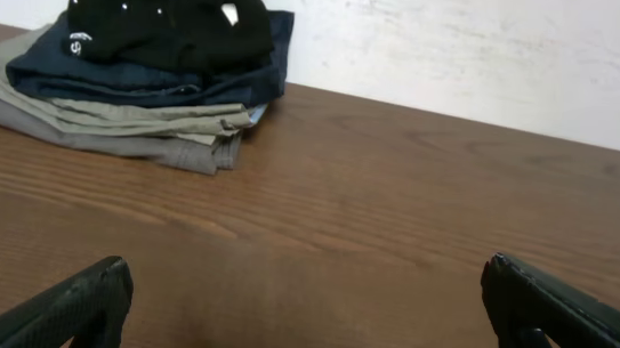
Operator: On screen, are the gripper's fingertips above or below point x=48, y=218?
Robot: below
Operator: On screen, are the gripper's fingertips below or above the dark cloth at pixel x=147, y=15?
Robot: below
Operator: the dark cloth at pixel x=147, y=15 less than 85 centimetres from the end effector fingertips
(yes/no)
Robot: yes
